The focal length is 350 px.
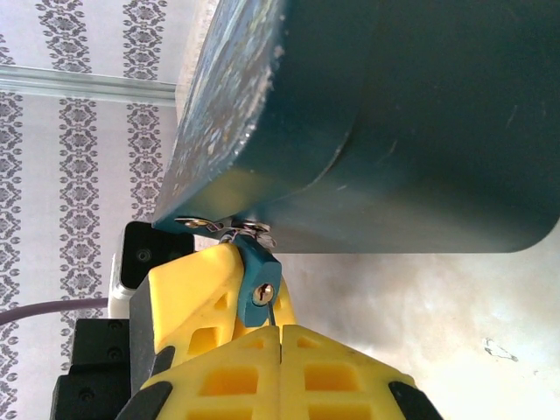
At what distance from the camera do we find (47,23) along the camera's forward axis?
1.985ft

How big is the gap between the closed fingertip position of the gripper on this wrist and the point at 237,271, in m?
0.03

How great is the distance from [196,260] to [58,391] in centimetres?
7.9

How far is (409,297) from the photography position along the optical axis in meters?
0.17

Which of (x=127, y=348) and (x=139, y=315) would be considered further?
(x=127, y=348)

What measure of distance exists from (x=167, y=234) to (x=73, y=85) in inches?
28.16

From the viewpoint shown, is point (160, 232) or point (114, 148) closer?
point (160, 232)

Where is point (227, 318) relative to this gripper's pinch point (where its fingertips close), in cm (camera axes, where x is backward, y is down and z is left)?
(-2.4, 0.1, 1.9)

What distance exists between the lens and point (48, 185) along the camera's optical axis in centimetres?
68.7

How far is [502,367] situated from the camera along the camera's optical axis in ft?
0.42

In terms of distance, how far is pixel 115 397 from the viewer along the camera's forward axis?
5.52 inches

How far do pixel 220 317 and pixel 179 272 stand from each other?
22mm

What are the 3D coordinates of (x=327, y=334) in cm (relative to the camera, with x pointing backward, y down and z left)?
(-23.7, 8.3, -3.3)

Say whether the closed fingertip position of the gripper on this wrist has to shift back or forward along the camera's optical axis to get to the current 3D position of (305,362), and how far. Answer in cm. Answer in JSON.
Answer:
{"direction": "back", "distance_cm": 2.3}

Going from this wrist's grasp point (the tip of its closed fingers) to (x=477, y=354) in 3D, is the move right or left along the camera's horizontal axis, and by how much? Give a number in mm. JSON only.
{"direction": "right", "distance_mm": 78}

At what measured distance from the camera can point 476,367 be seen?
0.14 metres

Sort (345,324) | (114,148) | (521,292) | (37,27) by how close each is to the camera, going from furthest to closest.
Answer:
1. (114,148)
2. (37,27)
3. (345,324)
4. (521,292)

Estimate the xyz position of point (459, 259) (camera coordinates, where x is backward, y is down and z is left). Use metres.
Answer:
(-0.142, 0.019, -0.074)

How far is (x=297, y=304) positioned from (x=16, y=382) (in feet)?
1.98

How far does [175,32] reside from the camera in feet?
2.19

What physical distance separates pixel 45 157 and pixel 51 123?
76 mm

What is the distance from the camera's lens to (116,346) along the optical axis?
154 millimetres

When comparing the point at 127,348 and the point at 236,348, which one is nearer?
the point at 236,348

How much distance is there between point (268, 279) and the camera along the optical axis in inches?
4.51

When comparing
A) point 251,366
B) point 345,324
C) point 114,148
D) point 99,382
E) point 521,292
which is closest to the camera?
point 251,366

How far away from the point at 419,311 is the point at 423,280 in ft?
0.05

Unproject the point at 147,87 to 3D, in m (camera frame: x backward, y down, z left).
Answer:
(-0.796, -0.295, 0.309)
